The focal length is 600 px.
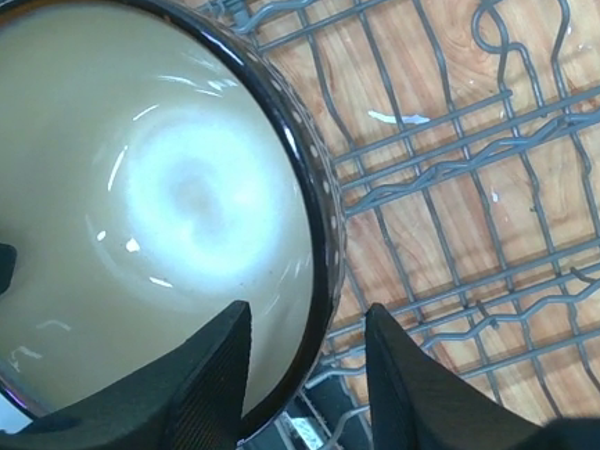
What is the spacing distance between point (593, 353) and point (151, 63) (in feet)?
1.09

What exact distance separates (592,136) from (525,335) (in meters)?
0.12

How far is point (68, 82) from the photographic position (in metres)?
0.15

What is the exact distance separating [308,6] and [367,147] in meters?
0.08

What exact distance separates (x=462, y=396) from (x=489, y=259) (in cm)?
28.0

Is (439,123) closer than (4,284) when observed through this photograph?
No

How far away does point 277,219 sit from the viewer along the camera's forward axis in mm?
166

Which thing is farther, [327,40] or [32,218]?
[327,40]

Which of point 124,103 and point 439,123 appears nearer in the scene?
point 124,103

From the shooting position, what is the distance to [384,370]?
0.335 ft

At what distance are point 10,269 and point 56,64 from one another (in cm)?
6.0

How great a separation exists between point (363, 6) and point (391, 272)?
15.1 cm

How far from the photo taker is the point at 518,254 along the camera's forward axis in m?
0.35

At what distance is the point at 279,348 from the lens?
13.6cm

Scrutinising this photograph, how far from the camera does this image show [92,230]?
0.577 feet

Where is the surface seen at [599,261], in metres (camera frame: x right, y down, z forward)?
(0.178, 0.021, 0.344)

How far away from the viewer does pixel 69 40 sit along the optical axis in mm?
135

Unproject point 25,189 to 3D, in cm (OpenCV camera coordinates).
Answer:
(-7.3, -1.0, 16.3)

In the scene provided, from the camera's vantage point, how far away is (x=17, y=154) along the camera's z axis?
0.514 feet

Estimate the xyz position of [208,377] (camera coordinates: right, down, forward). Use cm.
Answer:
(-1.5, 2.5, 10.0)

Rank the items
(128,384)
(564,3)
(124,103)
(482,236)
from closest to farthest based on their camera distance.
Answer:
(128,384), (124,103), (564,3), (482,236)

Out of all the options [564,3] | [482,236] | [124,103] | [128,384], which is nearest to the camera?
[128,384]

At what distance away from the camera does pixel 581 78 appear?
314mm
